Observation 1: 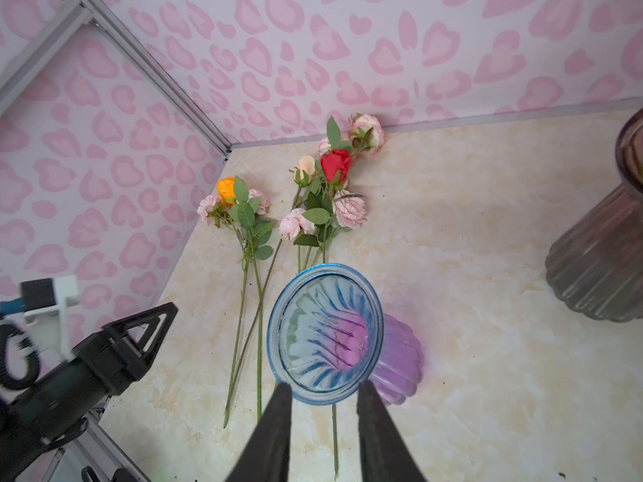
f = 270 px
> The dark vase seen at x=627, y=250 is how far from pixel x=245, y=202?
approx. 572 millimetres
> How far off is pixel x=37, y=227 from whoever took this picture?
approx. 540 millimetres
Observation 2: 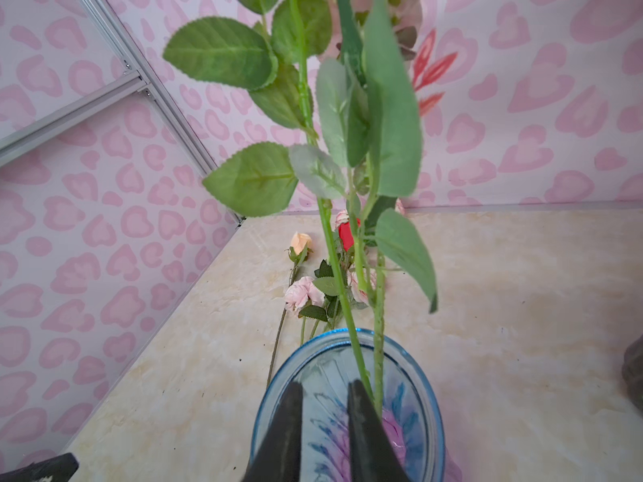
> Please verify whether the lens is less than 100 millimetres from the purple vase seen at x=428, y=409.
nope
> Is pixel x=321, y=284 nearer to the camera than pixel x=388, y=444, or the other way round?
pixel x=388, y=444
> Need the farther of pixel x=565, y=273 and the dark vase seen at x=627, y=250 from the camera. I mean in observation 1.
pixel x=565, y=273
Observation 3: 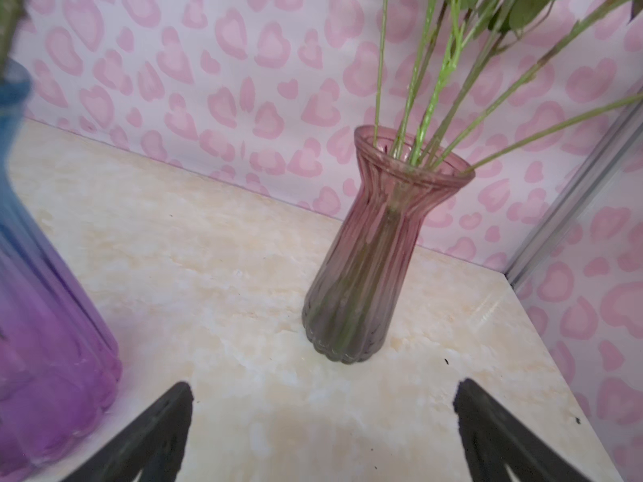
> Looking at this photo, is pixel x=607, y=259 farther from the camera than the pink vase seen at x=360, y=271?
yep
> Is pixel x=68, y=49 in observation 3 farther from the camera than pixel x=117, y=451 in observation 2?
yep
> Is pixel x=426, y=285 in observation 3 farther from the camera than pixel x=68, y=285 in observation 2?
nope
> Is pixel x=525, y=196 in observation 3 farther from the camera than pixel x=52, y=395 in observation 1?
yep
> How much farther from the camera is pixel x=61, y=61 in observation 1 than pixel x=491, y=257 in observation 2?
131 millimetres
